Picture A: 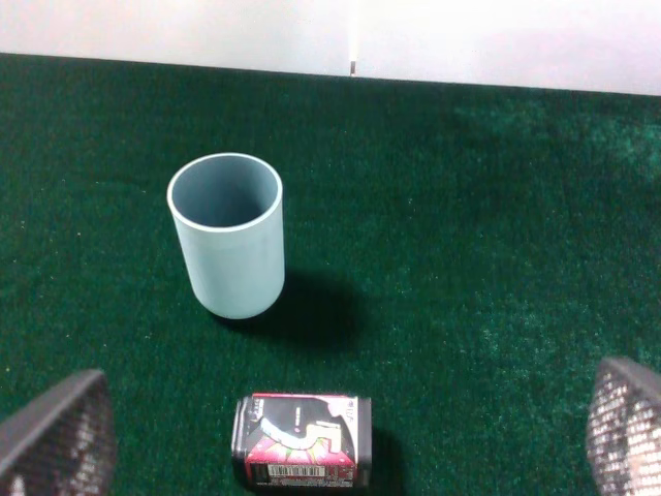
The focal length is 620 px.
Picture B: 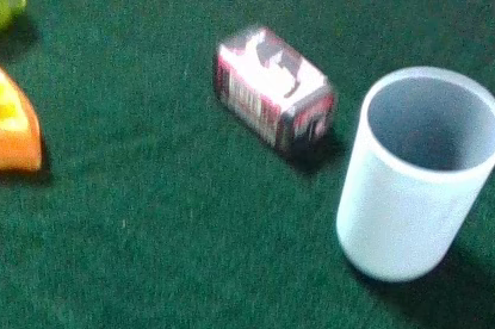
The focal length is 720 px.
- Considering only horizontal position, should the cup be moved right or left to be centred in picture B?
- left
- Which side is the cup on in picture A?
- left
